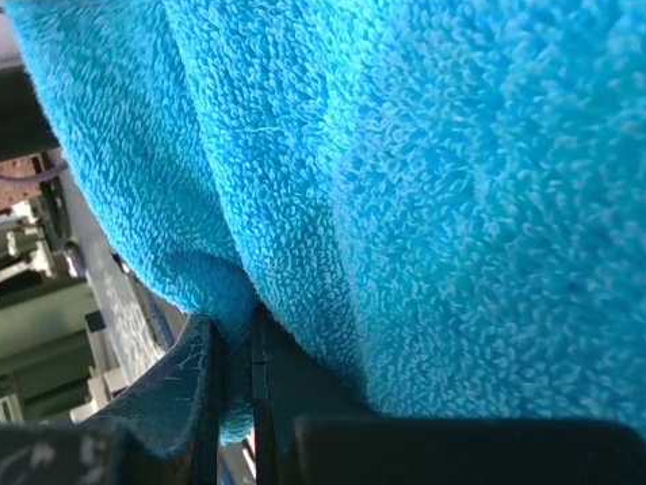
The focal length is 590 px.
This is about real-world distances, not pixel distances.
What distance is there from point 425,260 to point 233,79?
4.4 centimetres

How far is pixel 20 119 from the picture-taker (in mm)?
378

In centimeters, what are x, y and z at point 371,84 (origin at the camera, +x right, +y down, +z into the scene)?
(0.6, -1.9, 7.0)

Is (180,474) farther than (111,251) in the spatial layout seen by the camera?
No

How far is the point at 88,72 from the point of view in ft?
0.378

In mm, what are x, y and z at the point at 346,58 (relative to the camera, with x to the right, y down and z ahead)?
(3, -23, 74)

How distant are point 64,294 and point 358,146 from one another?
3973mm

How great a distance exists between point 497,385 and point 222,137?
59mm

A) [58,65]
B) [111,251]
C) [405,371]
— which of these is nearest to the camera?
[405,371]

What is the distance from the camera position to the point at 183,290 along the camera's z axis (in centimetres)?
12.4

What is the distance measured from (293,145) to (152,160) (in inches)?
1.63

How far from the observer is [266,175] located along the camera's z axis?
97 mm

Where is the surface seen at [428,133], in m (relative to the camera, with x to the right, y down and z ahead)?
(0.011, -0.012, 0.065)

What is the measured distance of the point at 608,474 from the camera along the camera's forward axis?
0.034m

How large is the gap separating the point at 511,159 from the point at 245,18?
49mm

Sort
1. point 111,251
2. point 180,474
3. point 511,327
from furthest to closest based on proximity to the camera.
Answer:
point 111,251, point 511,327, point 180,474

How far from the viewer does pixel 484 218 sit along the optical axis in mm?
62

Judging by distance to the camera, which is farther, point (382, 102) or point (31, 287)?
point (31, 287)

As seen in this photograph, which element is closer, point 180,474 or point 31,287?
point 180,474

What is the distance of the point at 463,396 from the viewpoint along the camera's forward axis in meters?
0.078

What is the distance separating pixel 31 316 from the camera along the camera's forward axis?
3.674 m

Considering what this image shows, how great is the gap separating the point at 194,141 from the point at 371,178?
0.052m

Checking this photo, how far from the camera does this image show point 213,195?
11.9cm
